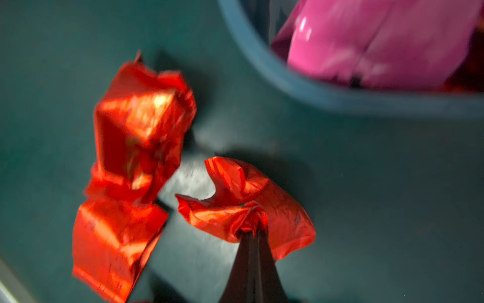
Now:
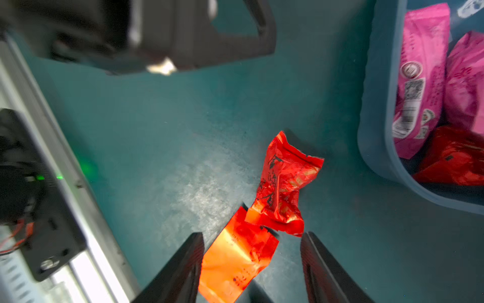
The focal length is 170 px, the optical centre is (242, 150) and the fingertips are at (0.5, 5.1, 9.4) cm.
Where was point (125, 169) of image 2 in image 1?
out of view
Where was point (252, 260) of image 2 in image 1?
[122, 244]
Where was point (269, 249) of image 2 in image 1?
[149, 228]
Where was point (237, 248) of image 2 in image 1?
[101, 232]
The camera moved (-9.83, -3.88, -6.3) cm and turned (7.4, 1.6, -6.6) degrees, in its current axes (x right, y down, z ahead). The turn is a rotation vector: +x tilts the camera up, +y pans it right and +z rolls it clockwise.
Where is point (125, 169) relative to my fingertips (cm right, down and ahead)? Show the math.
Same point in image 1: out of view, so can't triangulate
Depth: about 21.3 cm
Right of the camera: about -14.8 cm
Down from the camera: about 2.3 cm
Offset = (right, down, depth) - fingertips = (-14.8, 2.3, 21.3) - (0.5, 5.1, 9.4) = (-15.3, -2.8, 11.9) cm
Between the fingers? no
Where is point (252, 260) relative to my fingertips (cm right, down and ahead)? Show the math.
Same point in image 1: (122, 244)
Lens distortion: small
With the camera's turn undone = (122, 244) rotated by (-7.4, -1.6, 6.6) degrees = (92, 261)
Disparity in x = 92 - 252 = -160 px
Pixels from centre = 92 - 242 = -150 px
Depth = (focal length * move right - pixels from centre * move ahead) / disparity = (170 * (-9.83) - (-150) * (-6.3)) / (-160) = (-1671.1 - 945) / (-160) = -2616.1 / (-160) = 16.4 cm
Right of the camera: about 0.9 cm
Down from the camera: about 9.9 cm
Offset = (right, down, depth) - fingertips = (0.9, 9.9, 16.4) - (0.5, 5.1, 9.4) = (0.4, 4.8, 7.0) cm
Between the fingers? no
